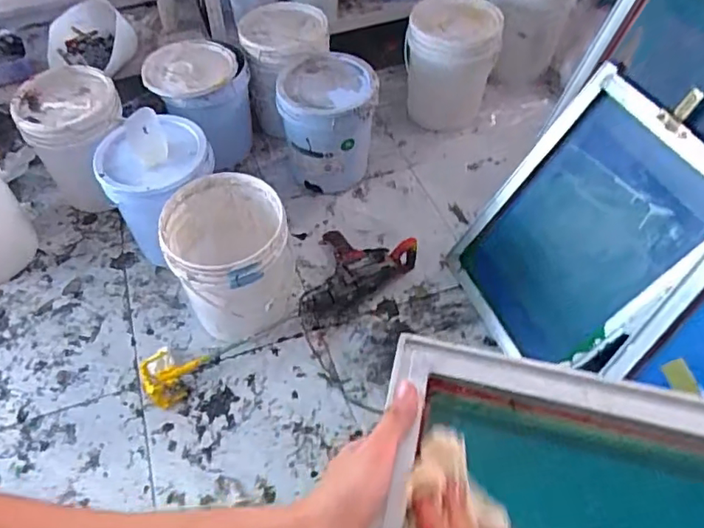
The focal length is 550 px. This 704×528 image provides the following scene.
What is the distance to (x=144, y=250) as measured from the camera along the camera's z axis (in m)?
1.74

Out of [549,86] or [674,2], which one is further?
[549,86]

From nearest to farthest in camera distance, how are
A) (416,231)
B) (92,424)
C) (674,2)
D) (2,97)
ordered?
1. (674,2)
2. (92,424)
3. (416,231)
4. (2,97)

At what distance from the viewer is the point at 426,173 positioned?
196.8 cm

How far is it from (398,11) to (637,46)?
1149 millimetres

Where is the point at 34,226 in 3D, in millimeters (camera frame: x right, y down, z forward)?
(-1112, -131, 1841)

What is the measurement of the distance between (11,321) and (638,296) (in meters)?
1.66

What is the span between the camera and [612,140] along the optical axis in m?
1.26

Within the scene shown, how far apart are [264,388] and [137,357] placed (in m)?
0.38

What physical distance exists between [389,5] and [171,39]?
83.8 cm

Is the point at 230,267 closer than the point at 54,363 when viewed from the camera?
Yes

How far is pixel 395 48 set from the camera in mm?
2181

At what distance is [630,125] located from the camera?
1.24 m

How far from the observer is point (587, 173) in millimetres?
1327

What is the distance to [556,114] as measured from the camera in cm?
131.9

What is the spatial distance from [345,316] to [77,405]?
76.9 cm

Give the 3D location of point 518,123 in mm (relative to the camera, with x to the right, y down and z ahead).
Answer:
(599, -513, 2026)

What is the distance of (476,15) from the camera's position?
5.726 ft

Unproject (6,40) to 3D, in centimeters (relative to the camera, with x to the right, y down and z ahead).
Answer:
(-128.5, -82.6, 189.2)

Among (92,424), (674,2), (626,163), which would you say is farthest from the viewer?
(92,424)

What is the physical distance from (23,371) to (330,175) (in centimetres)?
108.7

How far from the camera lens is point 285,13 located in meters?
1.89

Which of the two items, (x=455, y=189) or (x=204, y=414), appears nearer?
(x=204, y=414)
